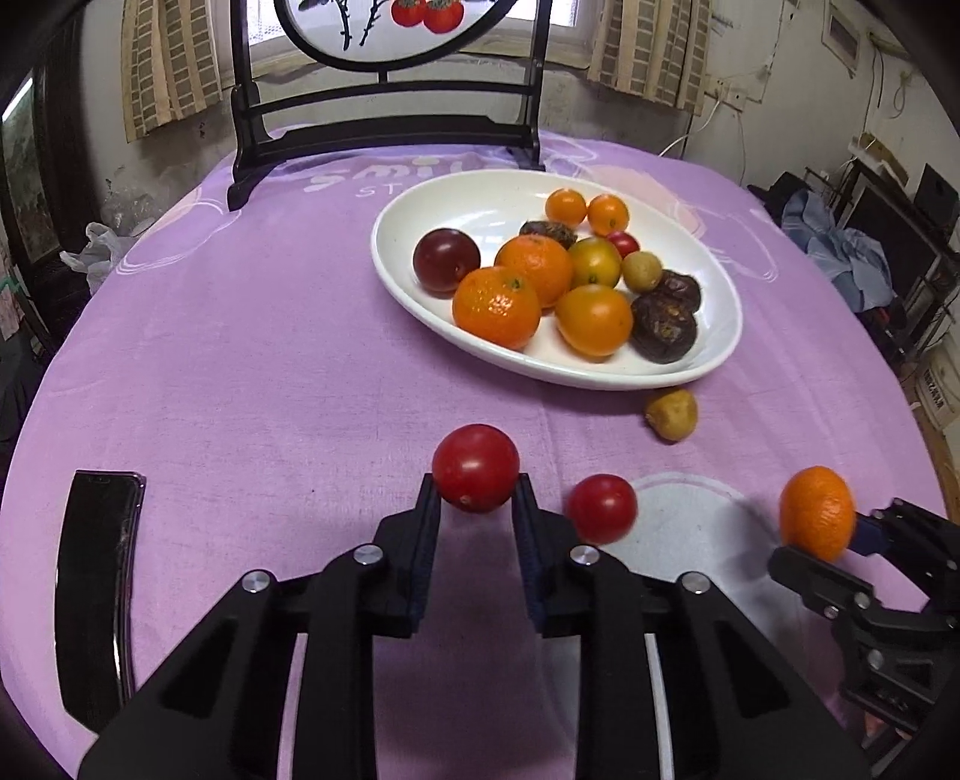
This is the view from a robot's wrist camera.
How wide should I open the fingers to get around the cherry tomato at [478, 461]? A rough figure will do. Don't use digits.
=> twenty-seven millimetres
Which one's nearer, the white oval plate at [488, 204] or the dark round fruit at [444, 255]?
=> the dark round fruit
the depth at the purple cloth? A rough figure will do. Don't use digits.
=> one hundred eighty-two millimetres
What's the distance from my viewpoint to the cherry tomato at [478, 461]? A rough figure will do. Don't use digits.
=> one hundred nine millimetres
